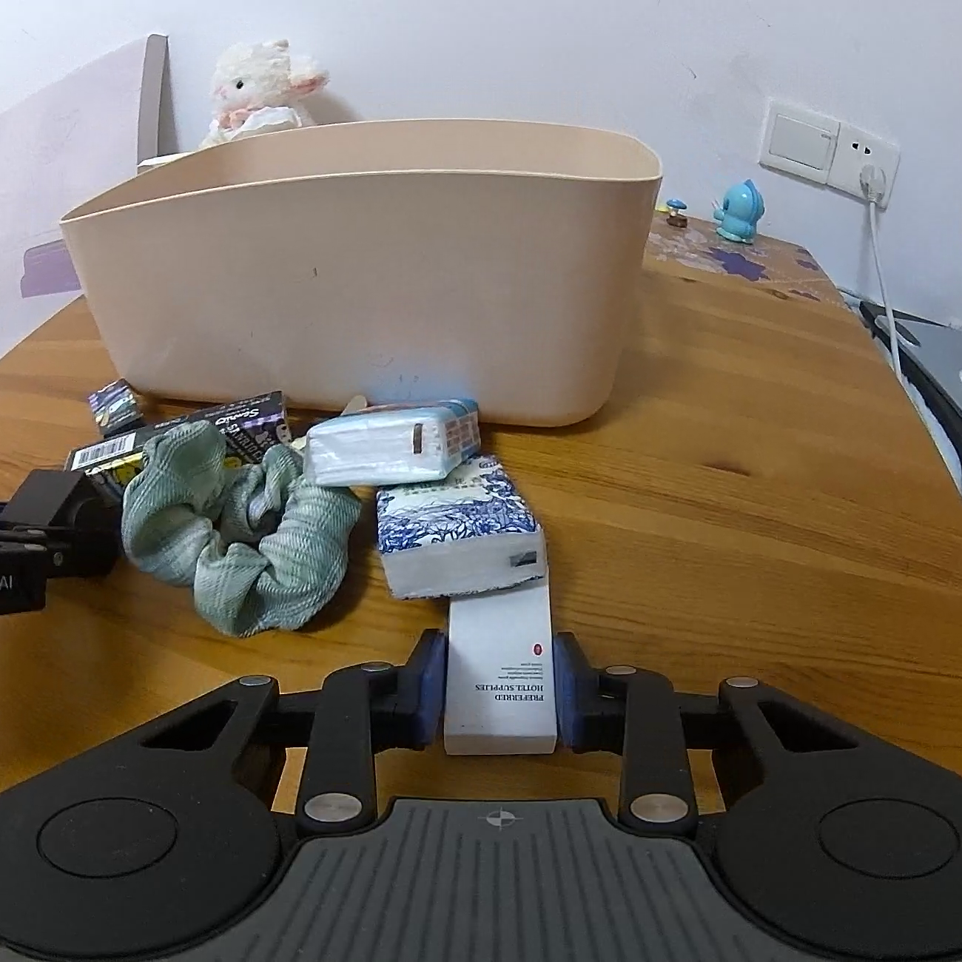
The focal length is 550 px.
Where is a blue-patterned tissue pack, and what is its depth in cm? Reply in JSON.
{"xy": [464, 532], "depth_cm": 15.3}
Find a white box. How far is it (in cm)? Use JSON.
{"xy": [501, 706], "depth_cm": 13.0}
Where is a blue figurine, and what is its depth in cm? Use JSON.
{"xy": [739, 212], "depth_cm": 47.2}
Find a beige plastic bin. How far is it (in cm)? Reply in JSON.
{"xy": [377, 258], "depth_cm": 17.9}
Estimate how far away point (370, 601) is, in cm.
18.3
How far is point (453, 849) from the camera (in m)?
0.051
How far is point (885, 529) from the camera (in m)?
0.216
